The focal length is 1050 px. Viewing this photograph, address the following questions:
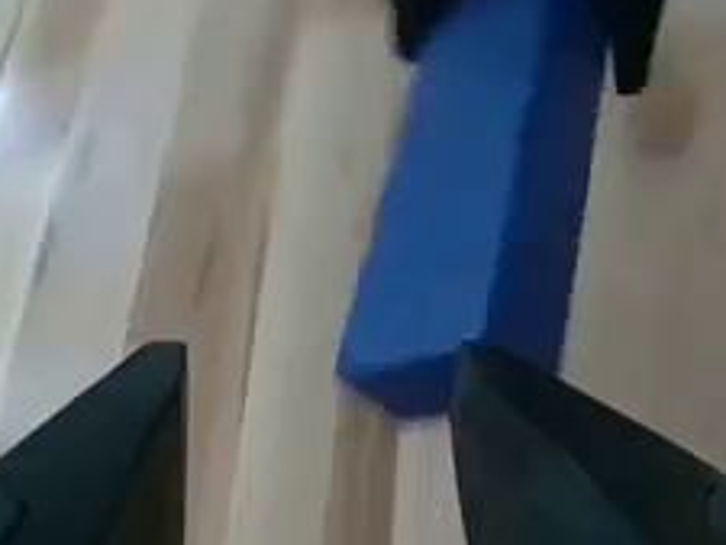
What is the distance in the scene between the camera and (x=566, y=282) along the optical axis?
134 millimetres

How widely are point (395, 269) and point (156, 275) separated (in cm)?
18.8

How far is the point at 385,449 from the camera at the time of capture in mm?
257

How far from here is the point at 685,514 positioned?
7.3cm

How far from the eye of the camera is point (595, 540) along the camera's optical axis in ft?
0.26

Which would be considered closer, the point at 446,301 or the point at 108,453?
the point at 108,453

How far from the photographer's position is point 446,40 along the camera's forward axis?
0.16 meters

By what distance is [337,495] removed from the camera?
256mm

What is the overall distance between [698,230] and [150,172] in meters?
0.17

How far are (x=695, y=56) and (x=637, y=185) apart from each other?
40 millimetres

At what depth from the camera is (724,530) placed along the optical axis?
7.2cm

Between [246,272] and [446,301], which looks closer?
[446,301]

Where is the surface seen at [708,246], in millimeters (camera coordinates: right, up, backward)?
(78, 6, -250)

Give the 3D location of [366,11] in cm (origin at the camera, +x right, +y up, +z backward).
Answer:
(0.0, 8.3, -33.0)

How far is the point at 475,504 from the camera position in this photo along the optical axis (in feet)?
0.33

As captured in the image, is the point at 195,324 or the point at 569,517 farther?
the point at 195,324

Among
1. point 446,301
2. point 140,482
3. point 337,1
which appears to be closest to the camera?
point 140,482

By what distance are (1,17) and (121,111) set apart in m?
0.10

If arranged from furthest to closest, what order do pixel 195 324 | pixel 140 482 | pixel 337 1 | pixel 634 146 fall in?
pixel 337 1 > pixel 195 324 > pixel 634 146 > pixel 140 482

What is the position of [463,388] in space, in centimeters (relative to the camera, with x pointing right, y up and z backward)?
(0.9, -1.1, -10.4)

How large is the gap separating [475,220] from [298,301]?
15.9cm

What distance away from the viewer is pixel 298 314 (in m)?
0.28

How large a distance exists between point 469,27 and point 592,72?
0.064 ft
